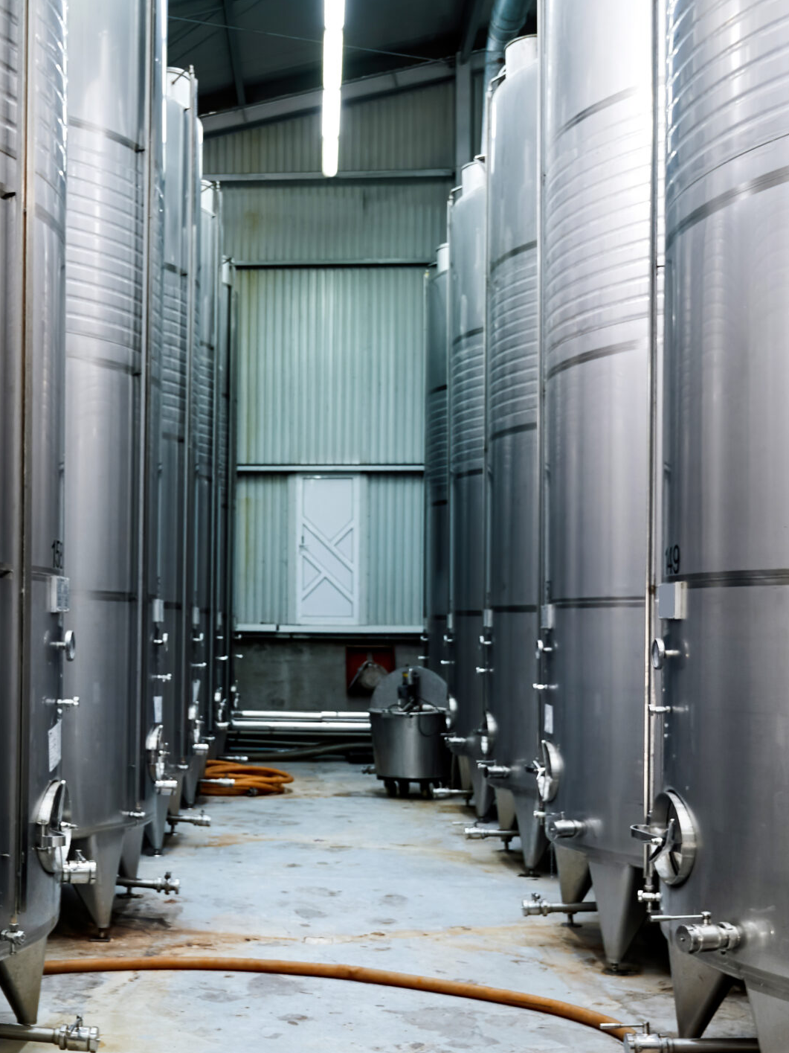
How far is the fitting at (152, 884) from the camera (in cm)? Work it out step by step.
Endpoints: (115, 883), (179, 883)
True size ~ 35.2 cm
Apparent size = 179 - 115 = 64 px
Focal length ~ 1270 px
Distance from the camera = focal length * true size / apparent size = 1270 * 35.2 / 64 = 698.5 cm
